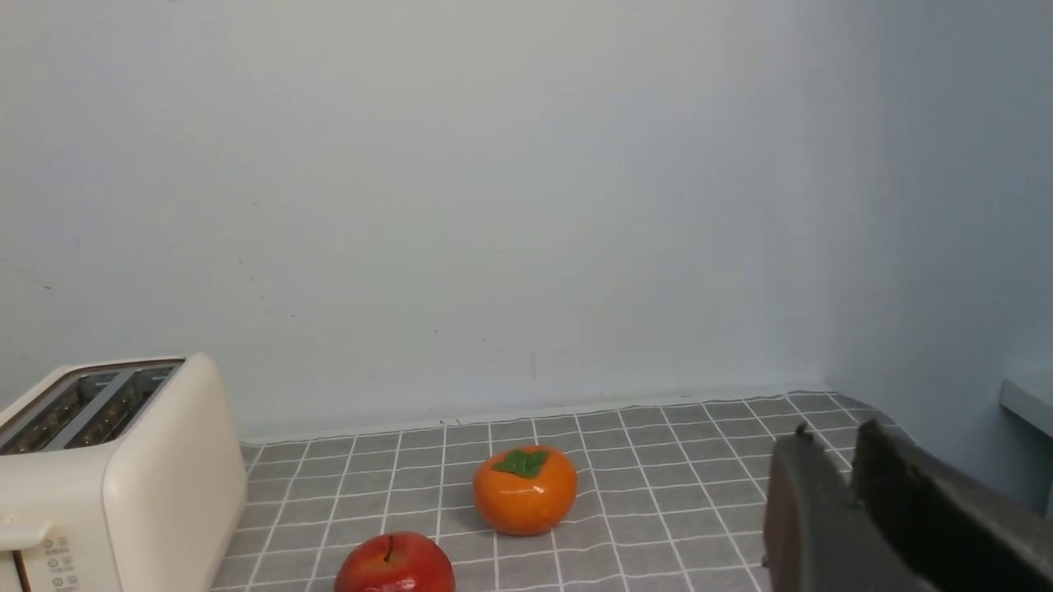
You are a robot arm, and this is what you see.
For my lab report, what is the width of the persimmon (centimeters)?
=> 8.5
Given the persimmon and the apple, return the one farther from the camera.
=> persimmon
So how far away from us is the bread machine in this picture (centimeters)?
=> 43.5
